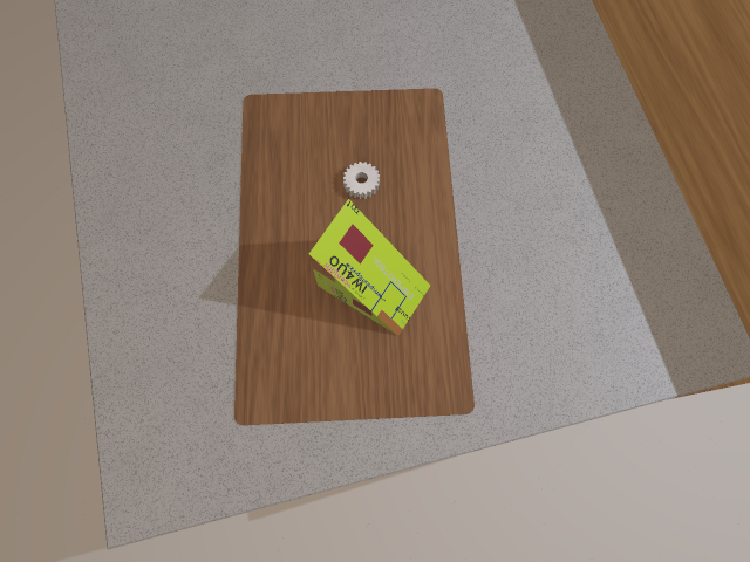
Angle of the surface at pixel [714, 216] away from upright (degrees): 0 degrees
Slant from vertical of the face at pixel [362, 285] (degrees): 46 degrees
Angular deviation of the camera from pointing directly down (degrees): 18 degrees
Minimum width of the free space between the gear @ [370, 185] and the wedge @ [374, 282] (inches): 2.4 inches
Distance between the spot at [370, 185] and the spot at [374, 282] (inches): 6.4 inches
